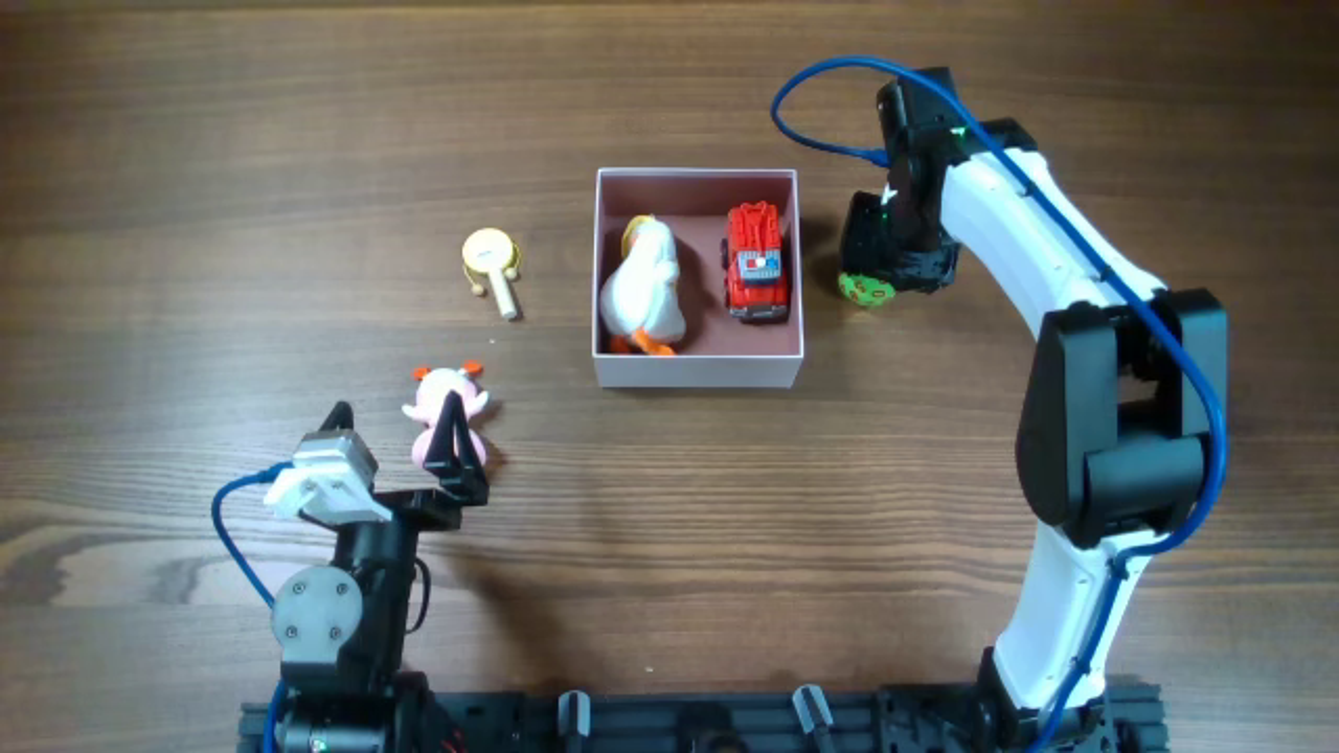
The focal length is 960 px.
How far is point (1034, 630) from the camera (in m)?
0.637
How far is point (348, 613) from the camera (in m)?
0.589
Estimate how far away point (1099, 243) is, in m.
0.559
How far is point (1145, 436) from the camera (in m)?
0.516
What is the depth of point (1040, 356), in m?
0.518
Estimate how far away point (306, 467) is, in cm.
71.5
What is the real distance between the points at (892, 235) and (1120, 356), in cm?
29.2
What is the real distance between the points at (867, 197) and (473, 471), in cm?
41.7
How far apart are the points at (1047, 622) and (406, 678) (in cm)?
45.1
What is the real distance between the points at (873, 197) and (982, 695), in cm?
42.3
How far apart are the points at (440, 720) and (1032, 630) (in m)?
0.440
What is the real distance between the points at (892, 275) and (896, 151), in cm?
12.3
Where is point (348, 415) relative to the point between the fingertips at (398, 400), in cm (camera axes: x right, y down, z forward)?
-4.5, 1.2, 1.5
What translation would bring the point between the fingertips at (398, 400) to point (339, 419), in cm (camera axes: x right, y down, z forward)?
-4.8, 1.5, 0.4
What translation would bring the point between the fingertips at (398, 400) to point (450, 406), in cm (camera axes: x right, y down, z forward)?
4.8, 0.4, -3.0
